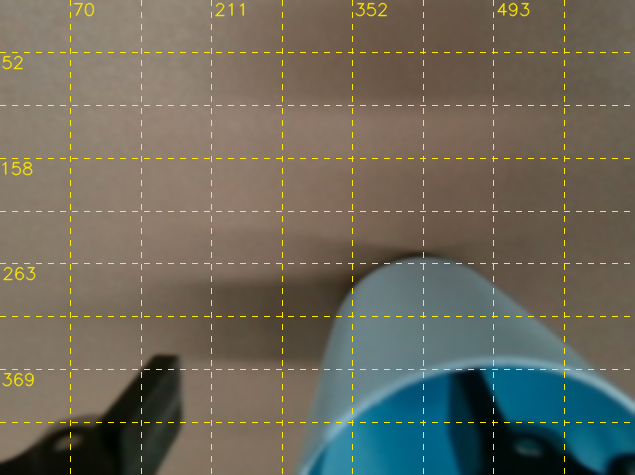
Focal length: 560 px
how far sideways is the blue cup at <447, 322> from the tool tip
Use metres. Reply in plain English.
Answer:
Looks like 0.032 meters to the right.
